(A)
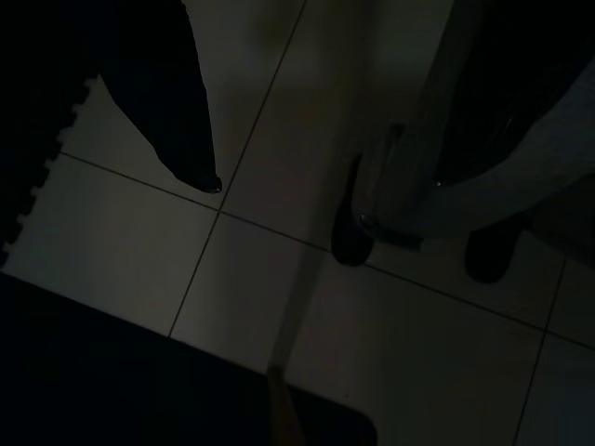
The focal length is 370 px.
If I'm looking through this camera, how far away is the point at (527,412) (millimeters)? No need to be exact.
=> 596 mm, roughly.
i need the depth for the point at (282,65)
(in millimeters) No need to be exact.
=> About 677 mm.
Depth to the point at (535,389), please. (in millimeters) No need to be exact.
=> It's about 597 mm away.
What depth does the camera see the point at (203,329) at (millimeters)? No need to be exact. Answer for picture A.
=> Close to 640 mm.
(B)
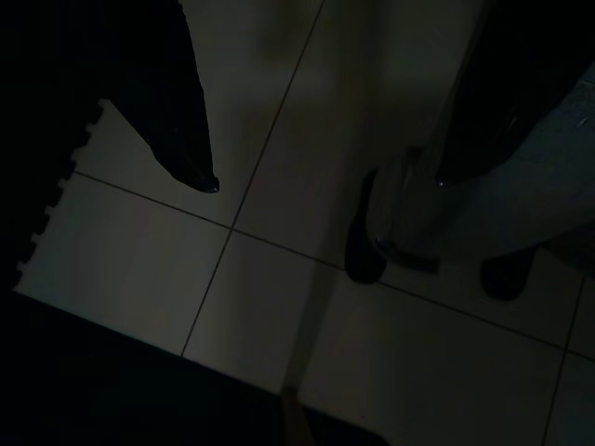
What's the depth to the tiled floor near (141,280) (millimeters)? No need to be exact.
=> 661 mm.
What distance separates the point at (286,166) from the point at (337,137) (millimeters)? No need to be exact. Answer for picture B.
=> 106 mm
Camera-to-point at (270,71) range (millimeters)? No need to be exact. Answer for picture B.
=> 688 mm, roughly.
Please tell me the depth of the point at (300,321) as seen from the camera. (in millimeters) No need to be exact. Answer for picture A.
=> It's 629 mm away.
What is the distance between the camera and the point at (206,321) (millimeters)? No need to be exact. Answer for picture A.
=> Estimated at 641 mm.
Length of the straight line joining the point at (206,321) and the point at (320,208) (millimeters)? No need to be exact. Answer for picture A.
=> Straight line: 279 mm.
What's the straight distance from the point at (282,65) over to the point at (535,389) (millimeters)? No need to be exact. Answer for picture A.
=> Around 704 mm.
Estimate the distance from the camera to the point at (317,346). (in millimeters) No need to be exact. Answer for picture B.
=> It's roughly 618 mm from the lens.
